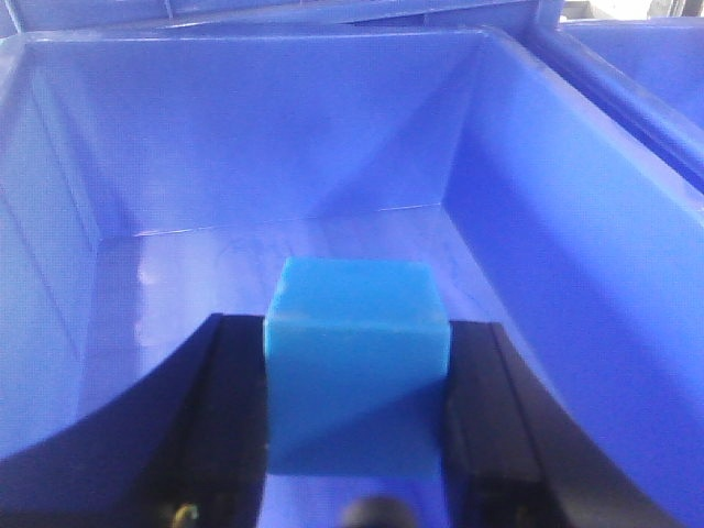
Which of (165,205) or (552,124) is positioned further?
(165,205)

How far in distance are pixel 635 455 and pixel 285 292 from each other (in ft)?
0.946

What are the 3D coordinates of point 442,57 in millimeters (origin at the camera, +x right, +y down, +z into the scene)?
(81, -139, 417)

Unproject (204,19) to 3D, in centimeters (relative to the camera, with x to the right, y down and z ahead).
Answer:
(-9.3, -15.5, 38.4)

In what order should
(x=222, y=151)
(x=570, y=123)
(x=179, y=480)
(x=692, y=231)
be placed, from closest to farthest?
1. (x=179, y=480)
2. (x=692, y=231)
3. (x=570, y=123)
4. (x=222, y=151)

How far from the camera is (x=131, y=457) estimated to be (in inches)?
2.53

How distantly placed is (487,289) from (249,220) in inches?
8.19

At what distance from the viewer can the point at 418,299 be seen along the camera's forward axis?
10.3 centimetres

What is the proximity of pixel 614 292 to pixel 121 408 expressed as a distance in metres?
0.297

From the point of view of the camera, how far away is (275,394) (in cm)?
9.9

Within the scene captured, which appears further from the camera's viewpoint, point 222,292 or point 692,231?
point 222,292

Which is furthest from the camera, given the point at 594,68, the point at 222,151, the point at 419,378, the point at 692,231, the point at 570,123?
the point at 222,151

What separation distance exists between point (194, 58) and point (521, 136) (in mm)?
233

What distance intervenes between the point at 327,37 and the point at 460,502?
0.362m

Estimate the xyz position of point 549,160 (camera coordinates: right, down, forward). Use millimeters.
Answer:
(137, -51, 352)

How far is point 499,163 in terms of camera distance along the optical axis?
1.343 feet

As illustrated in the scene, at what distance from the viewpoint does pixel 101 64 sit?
0.365 meters

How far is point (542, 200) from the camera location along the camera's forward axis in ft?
1.192

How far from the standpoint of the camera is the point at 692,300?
25.8cm

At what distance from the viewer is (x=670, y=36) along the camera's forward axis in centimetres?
47.2

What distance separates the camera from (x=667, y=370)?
0.910ft

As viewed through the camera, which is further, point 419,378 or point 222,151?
point 222,151
